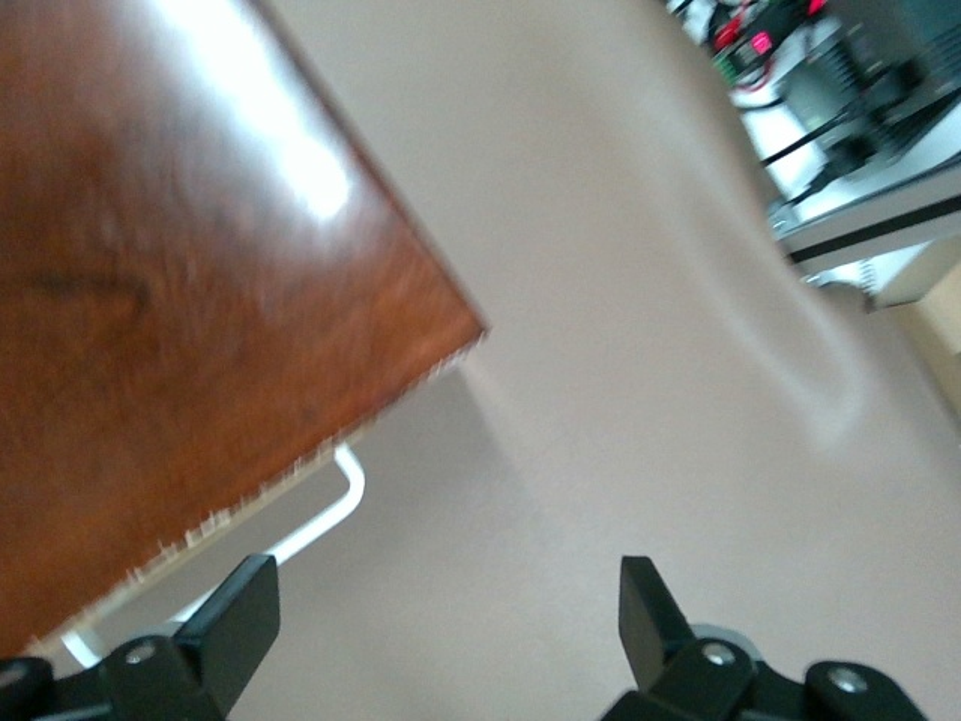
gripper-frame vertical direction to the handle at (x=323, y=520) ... Down
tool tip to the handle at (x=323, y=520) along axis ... 0.287 meters
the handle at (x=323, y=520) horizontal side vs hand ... Left
